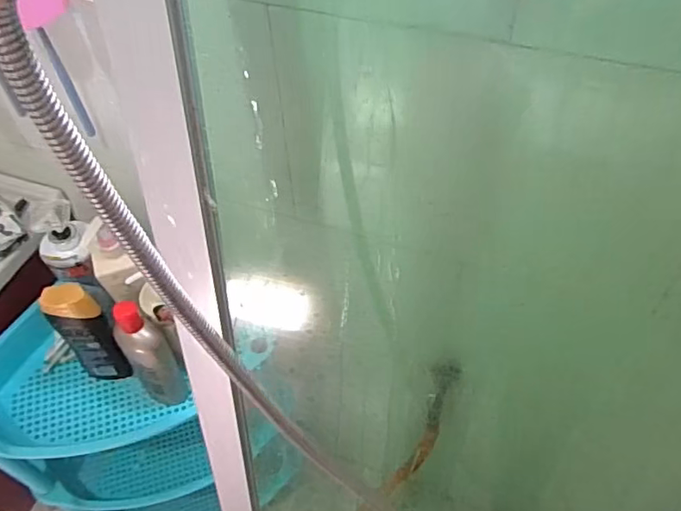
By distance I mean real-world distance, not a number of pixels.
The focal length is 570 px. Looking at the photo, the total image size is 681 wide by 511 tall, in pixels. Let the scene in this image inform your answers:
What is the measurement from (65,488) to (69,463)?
4.7 cm

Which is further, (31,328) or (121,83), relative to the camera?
(31,328)

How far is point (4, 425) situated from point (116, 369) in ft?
0.552

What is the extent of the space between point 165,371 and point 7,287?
0.941ft

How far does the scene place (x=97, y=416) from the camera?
892 mm

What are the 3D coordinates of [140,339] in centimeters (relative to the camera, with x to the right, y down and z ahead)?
(-27.8, 11.7, 78.8)

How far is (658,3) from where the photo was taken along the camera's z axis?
63.9 cm

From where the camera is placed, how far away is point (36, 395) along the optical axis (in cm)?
92.1

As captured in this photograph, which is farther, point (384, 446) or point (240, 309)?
point (240, 309)

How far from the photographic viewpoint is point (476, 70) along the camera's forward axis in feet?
2.645

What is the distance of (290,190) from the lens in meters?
0.725

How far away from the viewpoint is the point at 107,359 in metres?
0.889

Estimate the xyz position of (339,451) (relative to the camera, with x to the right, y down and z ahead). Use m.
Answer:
(-0.002, 0.505, 1.462)

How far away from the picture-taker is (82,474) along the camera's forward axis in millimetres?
1048

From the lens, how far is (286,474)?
1.432 meters

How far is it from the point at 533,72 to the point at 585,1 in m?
0.113

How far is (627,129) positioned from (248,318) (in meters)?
1.323

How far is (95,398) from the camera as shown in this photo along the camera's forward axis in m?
0.912

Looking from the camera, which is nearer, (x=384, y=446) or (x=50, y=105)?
(x=50, y=105)

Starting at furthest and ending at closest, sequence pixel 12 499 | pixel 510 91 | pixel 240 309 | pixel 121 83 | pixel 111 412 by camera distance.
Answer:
1. pixel 240 309
2. pixel 12 499
3. pixel 111 412
4. pixel 510 91
5. pixel 121 83

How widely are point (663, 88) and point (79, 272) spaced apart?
2.717 feet

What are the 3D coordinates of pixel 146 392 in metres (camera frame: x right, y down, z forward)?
(-0.311, 0.219, 0.910)

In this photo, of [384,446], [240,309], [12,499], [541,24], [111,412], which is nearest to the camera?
[541,24]
